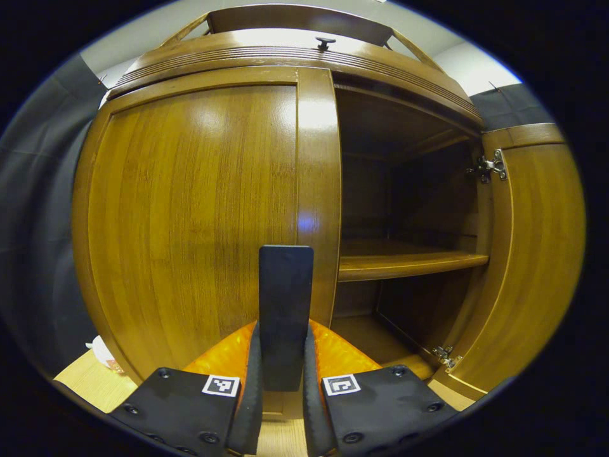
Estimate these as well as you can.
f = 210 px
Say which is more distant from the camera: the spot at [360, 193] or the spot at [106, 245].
The spot at [360, 193]
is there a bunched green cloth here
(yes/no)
No
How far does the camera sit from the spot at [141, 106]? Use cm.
11.1 centimetres
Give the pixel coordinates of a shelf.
[408, 261]
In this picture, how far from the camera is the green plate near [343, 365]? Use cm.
Not in this picture
